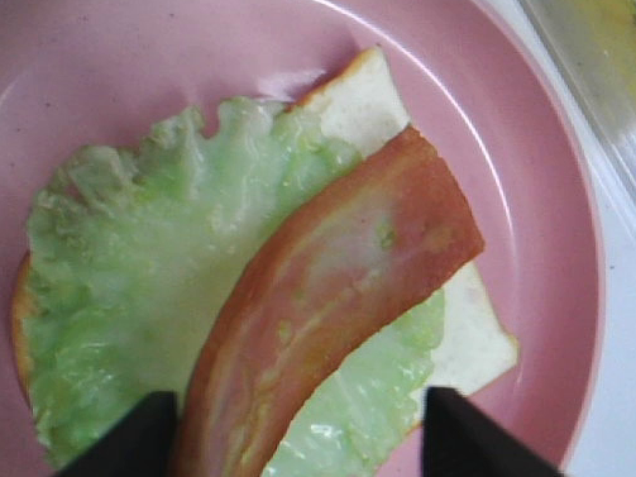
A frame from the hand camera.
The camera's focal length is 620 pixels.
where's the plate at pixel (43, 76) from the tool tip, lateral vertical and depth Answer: 66 millimetres to the left, 61 millimetres up, 73 millimetres forward
